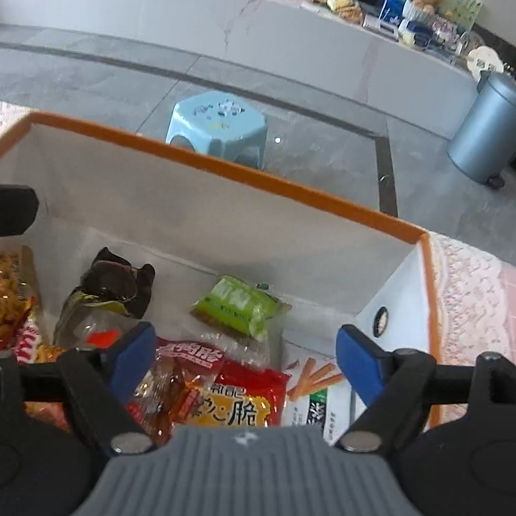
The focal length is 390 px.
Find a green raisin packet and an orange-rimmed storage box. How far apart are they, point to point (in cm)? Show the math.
Green raisin packet: at (240, 307), depth ≈ 26.2 cm
Orange-rimmed storage box: at (232, 171), depth ≈ 24.3 cm
Offset in the image plane ≈ 8.8 cm
Depth offset = 26.2 - 24.3 = 1.9 cm
Straight-line distance = sqrt(offset in the image plane^2 + depth offset^2) = sqrt(8.8^2 + 1.9^2) = 9.0 cm
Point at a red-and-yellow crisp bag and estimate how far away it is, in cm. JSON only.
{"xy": [232, 400], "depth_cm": 23.3}
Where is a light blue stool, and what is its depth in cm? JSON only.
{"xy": [219, 121], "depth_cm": 92.7}
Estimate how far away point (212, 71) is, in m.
1.406
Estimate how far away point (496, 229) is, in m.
1.179
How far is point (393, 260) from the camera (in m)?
0.264
